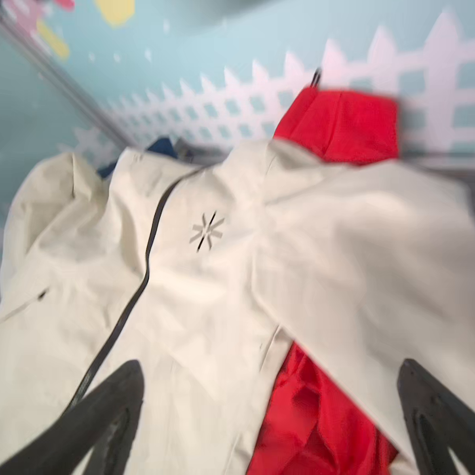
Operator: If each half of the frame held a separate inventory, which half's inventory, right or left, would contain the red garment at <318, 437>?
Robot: right
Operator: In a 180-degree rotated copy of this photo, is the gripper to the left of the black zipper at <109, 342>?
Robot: yes
